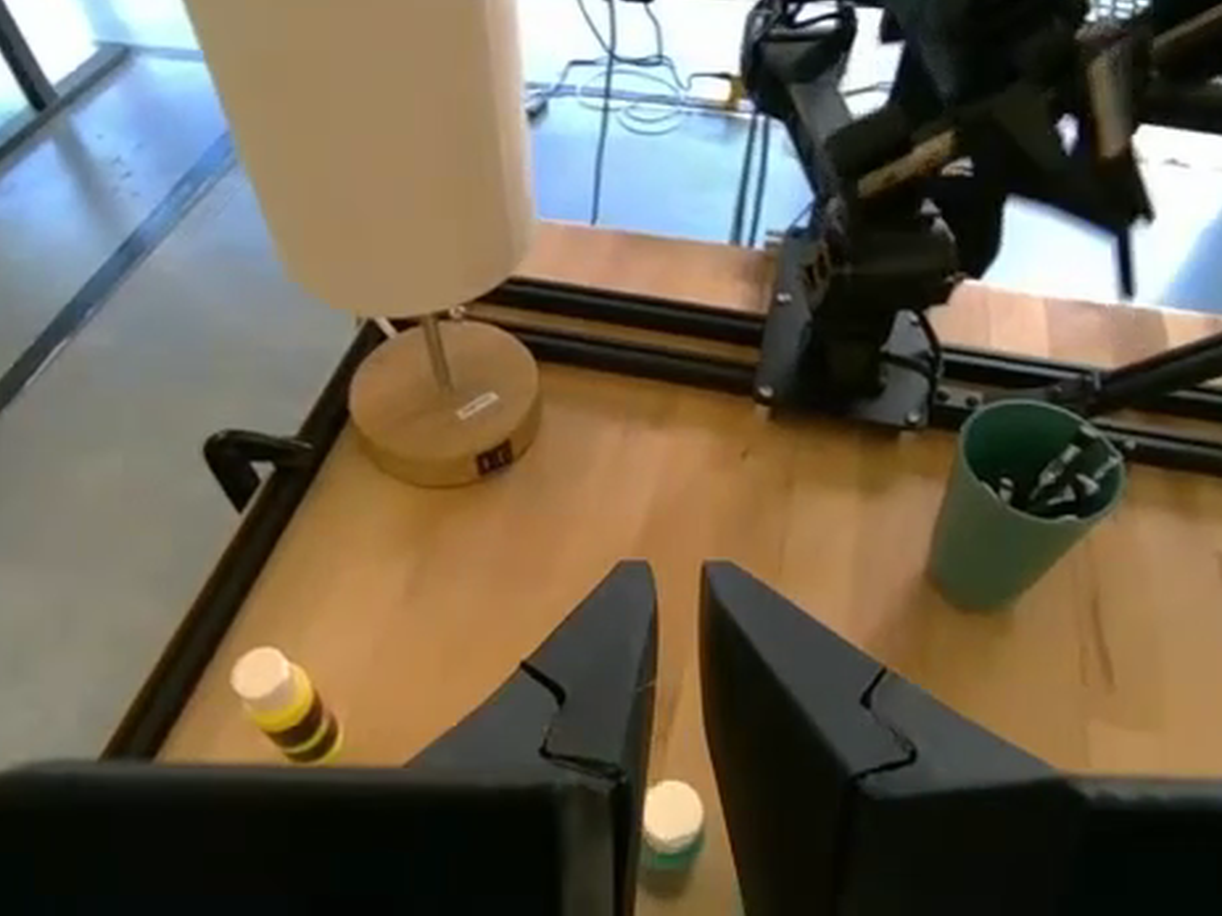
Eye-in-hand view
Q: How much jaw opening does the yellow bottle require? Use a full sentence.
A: The estimated width of the yellow bottle is 0.032 m.
